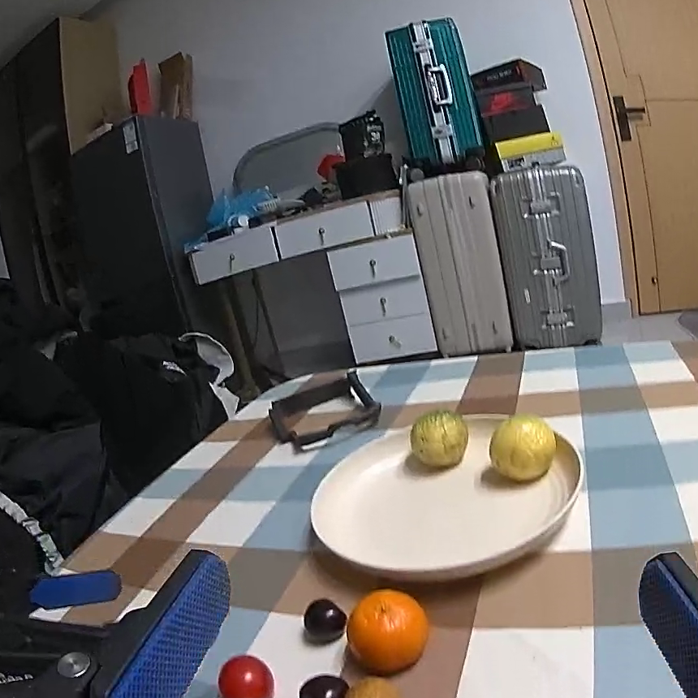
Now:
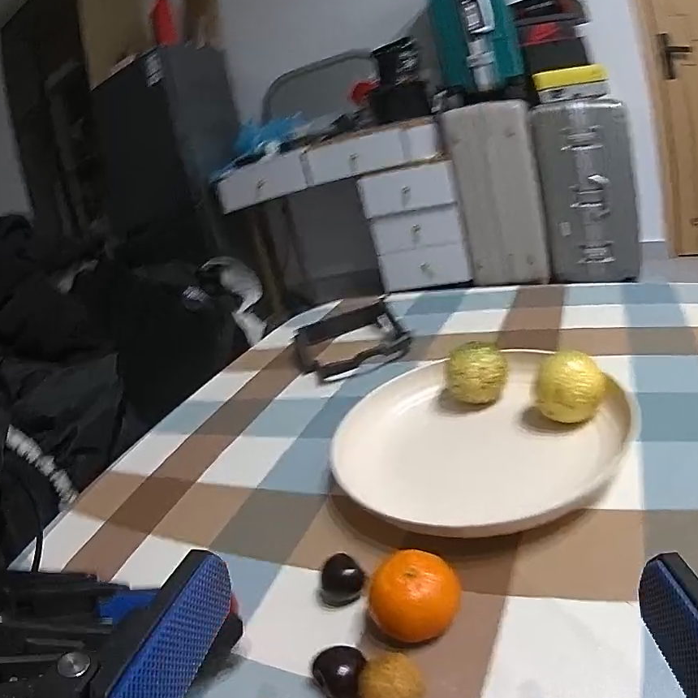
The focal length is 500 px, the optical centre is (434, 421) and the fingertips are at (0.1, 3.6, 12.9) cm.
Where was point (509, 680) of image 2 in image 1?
out of view
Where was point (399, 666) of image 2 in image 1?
[379, 688]
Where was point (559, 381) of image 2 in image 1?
[514, 443]
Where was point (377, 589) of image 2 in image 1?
[355, 624]
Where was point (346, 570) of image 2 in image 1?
[327, 611]
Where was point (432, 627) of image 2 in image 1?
[405, 655]
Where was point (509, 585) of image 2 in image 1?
[473, 620]
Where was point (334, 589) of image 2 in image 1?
[317, 629]
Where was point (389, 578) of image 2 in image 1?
[366, 613]
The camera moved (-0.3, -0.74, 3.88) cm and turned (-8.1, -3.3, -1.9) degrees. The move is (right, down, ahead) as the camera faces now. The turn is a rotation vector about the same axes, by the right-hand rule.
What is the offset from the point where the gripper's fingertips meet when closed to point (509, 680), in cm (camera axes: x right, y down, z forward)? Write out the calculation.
In image 1: out of view, so can't triangulate
Estimated depth ≈ 19.6 cm
Right of the camera ≈ 3.3 cm
Down from the camera ≈ 11.4 cm
Offset = (right, down, depth) - fingertips = (3.3, 11.4, 19.6) - (0.1, 3.6, 12.9) = (3.2, 7.8, 6.7) cm
If I closed now, would that point be between the fingertips? no
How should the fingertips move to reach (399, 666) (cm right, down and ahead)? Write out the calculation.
In image 1: (379, 688)
Lens distortion: too large to triangulate
Estimated depth ≈ 18.7 cm
Right of the camera ≈ -1.4 cm
Down from the camera ≈ 10.1 cm
Offset = (right, down, depth) - fingertips = (-1.4, 10.1, 18.7) - (0.1, 3.6, 12.9) = (-1.5, 6.5, 5.8) cm
If I closed now, would that point be between the fingertips? no
